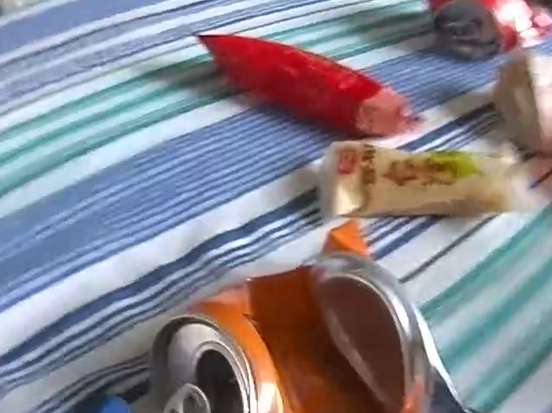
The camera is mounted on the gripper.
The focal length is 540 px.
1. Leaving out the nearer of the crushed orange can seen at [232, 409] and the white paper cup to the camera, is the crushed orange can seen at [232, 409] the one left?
no
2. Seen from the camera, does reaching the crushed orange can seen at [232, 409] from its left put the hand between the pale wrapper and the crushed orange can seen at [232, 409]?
no
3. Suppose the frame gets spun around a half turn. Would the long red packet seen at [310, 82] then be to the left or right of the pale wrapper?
right
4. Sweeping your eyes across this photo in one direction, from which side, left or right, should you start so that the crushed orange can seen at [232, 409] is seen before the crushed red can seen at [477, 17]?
left
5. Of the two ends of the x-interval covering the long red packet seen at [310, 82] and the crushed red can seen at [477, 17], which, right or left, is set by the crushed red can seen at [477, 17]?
right
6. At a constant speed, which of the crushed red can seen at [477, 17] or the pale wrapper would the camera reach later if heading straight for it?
the crushed red can
